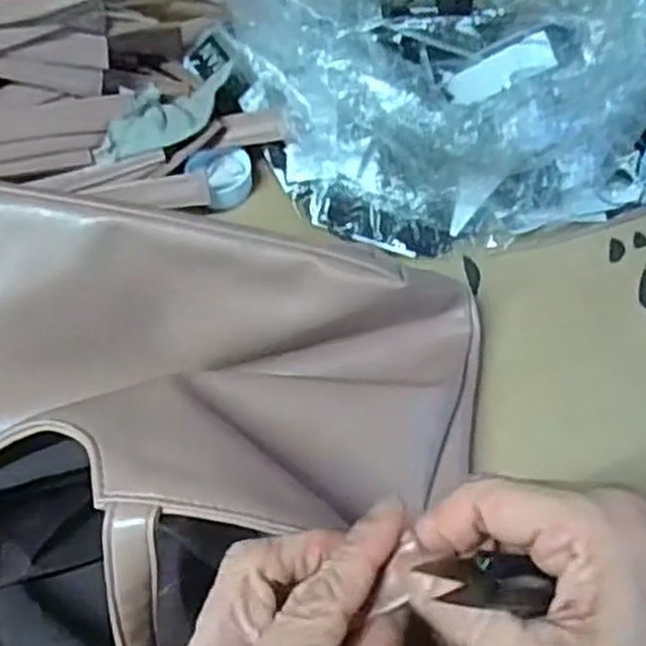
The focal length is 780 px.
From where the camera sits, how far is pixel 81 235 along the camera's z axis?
1.204ft

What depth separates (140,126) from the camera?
18.63 inches

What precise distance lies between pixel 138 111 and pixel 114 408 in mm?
238

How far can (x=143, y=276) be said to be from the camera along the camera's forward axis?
0.38m

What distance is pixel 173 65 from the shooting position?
0.55m

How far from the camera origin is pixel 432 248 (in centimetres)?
46.7

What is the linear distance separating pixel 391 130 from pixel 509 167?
70mm

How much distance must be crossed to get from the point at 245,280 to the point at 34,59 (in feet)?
0.67

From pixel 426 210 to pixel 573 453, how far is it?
159 millimetres

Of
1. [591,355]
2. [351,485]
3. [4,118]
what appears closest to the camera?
[351,485]

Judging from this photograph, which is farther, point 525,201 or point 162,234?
point 525,201

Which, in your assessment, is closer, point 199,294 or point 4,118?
point 199,294

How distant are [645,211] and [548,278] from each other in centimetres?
7.8

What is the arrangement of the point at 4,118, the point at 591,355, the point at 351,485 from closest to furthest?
the point at 351,485 → the point at 591,355 → the point at 4,118

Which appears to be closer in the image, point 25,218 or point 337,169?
point 25,218

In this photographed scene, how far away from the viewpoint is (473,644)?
0.744 ft

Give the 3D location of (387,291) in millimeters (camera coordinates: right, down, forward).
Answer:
(31, -15, 374)

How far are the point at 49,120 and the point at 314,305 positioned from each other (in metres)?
0.25

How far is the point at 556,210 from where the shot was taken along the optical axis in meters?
0.46

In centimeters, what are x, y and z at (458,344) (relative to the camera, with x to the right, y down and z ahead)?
(7.2, 1.2, 41.8)

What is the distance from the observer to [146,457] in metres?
0.29

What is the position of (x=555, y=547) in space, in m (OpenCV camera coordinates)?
(0.070, 0.067, 0.231)

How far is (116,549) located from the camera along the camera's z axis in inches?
10.90
